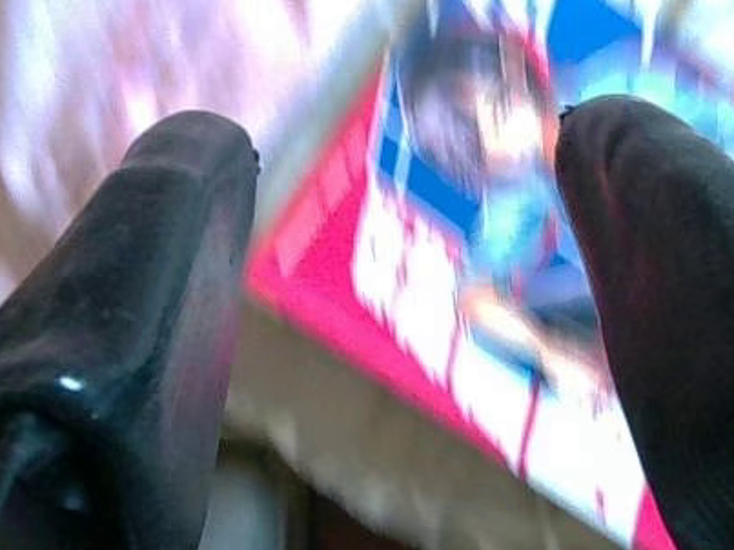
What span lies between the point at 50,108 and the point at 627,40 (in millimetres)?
184

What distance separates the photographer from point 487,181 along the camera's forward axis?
227 millimetres

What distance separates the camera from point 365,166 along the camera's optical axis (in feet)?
0.747

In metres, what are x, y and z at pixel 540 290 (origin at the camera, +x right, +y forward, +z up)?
(0.055, 0.230, -0.005)

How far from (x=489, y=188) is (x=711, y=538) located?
6.69 inches

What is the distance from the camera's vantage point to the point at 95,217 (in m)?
0.068

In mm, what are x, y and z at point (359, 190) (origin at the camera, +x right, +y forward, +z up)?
(-3, 229, 27)

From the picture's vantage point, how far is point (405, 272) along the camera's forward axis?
9.12 inches

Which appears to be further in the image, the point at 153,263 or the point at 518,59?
the point at 518,59

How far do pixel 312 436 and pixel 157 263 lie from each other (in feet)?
0.624

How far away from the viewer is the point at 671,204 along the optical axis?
6.8 centimetres

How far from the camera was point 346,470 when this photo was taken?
0.812ft

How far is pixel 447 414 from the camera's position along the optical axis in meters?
0.238

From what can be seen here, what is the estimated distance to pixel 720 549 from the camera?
0.064 m

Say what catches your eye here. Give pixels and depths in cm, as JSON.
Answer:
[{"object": "pink-edged magazine", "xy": [550, 305], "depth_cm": 23.1}]

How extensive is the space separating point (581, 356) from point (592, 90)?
0.086m

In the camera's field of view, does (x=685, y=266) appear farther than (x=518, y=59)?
No
